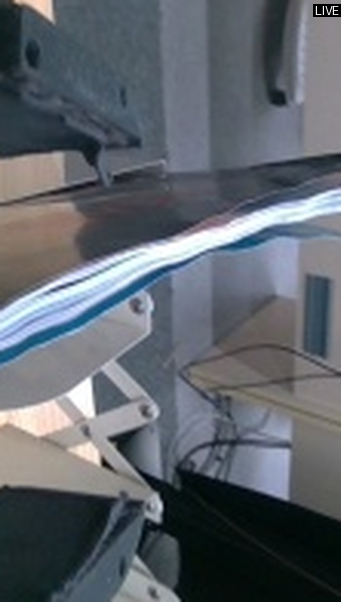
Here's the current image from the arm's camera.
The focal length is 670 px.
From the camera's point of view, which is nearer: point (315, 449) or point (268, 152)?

point (315, 449)

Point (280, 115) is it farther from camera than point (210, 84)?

yes

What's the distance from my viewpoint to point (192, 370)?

6.5ft

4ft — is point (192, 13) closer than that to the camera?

no

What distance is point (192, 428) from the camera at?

6.9ft

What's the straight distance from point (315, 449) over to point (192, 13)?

3.9ft

